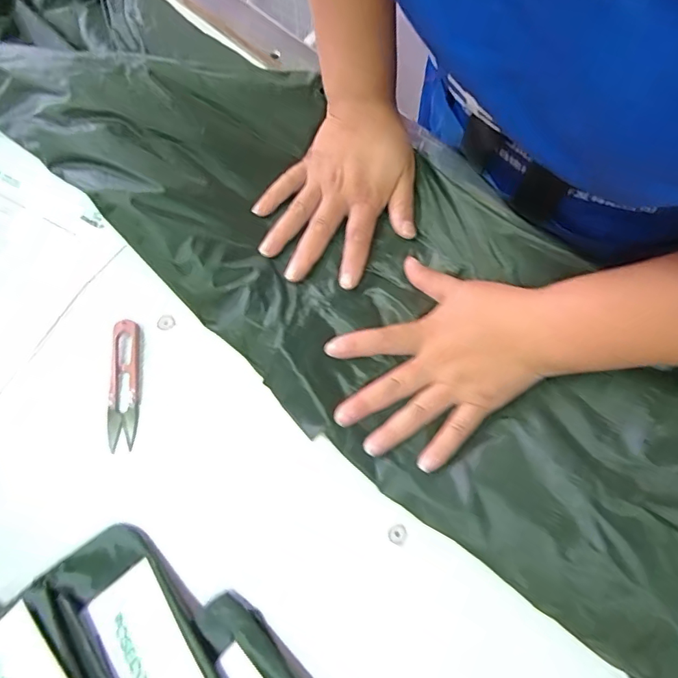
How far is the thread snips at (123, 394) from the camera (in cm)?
36.6
